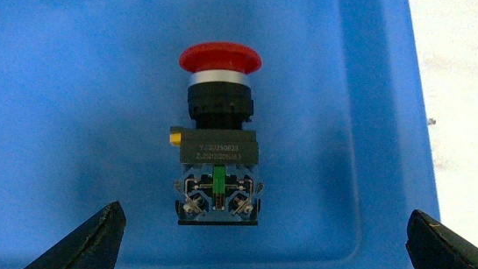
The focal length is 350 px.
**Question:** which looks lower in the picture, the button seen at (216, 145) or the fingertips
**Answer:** the fingertips

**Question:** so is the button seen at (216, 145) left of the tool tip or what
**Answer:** yes

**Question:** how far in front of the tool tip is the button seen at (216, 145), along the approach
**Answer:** 4 centimeters

